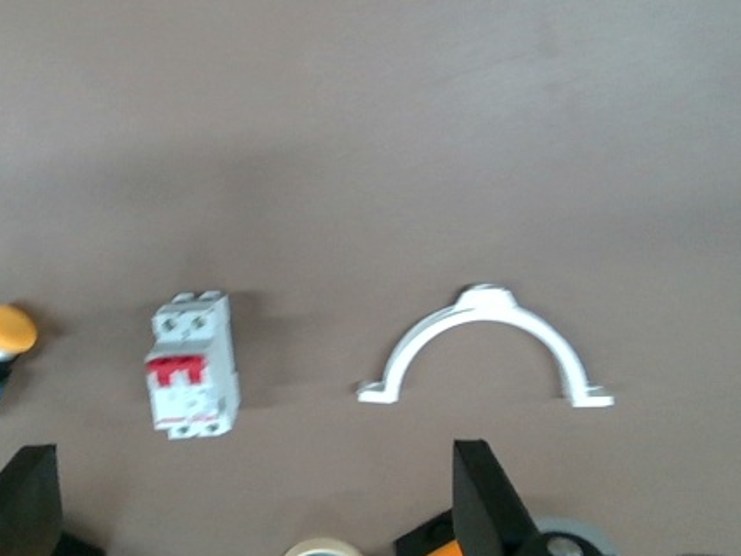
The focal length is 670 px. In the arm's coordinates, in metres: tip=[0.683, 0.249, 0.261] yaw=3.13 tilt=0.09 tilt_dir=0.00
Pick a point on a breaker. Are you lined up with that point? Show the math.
Breaker: pixel (189, 362)
Where the gripper would land: (315, 255)
Offset right in the picture ≈ -0.066 m
Offset up in the picture ≈ -0.048 m
Picture right, in the arm's axes = (cos(yaw), sin(yaw)) = (cos(3.13), sin(3.13)) = (-1.000, 0.012)
Picture up, in the arm's axes = (-sin(yaw), cos(yaw)) = (-0.012, -1.000)
Move = offset right · picture right + offset up · picture up = -0.066 · (-1.000, 0.012) + (-0.048) · (-0.012, -1.000) = (0.067, 0.047) m
Goal = tip + move = (0.683, 0.249) + (0.067, 0.047) = (0.750, 0.296) m
Length of the move = √(0.067² + 0.047²) = 0.082 m
Lined up (within 0.02 m)? 0.082 ≥ 0.02, so no
